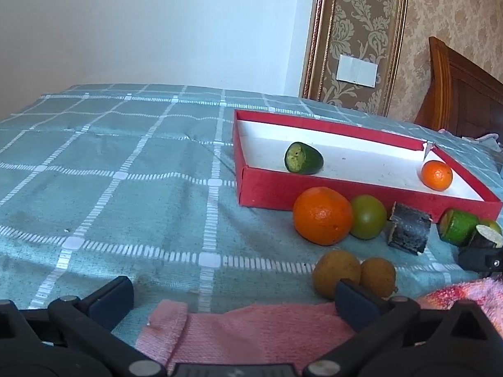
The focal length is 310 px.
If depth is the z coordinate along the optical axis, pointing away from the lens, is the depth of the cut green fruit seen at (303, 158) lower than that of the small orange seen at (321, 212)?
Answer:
No.
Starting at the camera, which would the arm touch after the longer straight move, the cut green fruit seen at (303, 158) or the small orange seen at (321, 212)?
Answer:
The cut green fruit.
